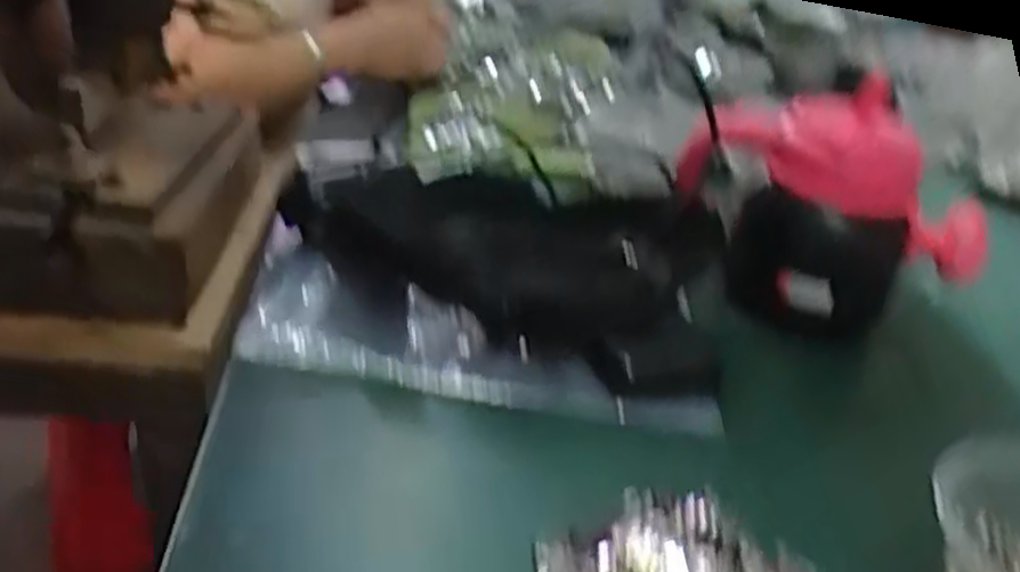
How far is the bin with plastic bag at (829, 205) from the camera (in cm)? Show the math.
Edges: (739, 103), (855, 335)
Real span ≈ 17.6 cm
Span in the image = √((855 - 739)² + (335 - 103)²) = 259 px
Focal length ≈ 910 px
Distance = focal length · real span / span in the image = 910 · 17.6 / 259 = 61.8 cm
